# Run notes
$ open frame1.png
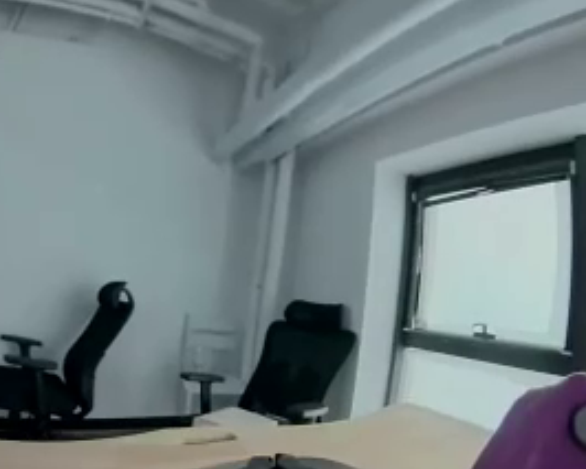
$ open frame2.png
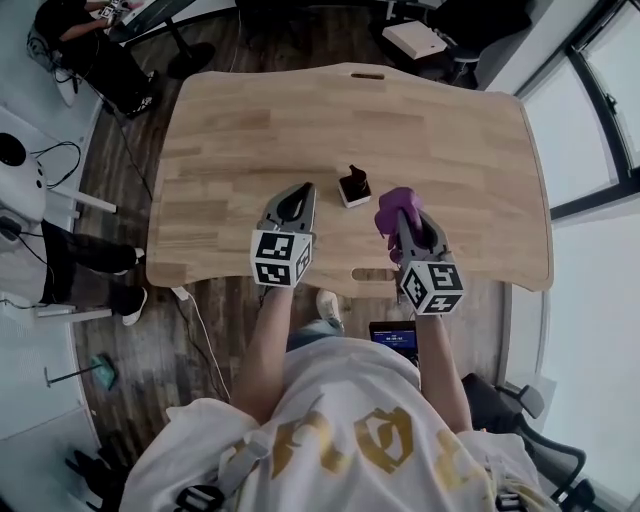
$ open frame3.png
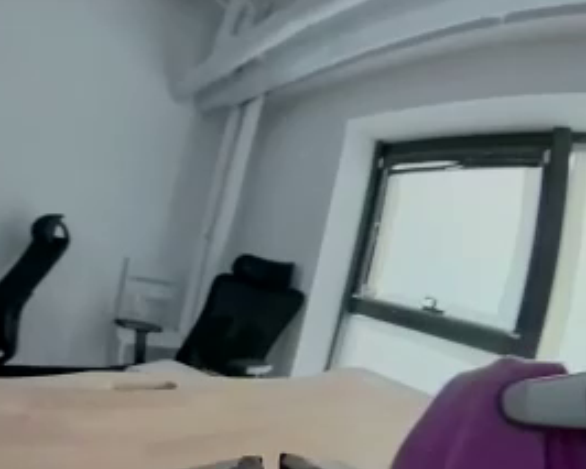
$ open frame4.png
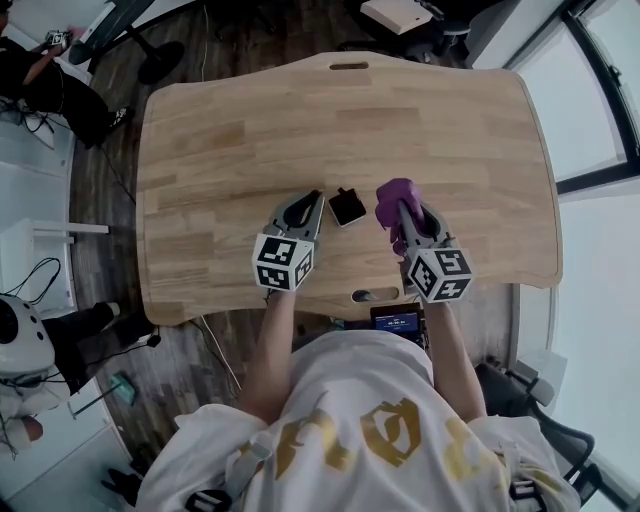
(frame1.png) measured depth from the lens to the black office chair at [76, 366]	1.39 m
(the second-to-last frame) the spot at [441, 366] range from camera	1.32 m
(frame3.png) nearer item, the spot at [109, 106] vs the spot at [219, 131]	the spot at [109, 106]
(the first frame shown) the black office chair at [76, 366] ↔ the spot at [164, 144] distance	1.50 m
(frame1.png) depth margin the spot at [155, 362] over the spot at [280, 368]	0.35 m
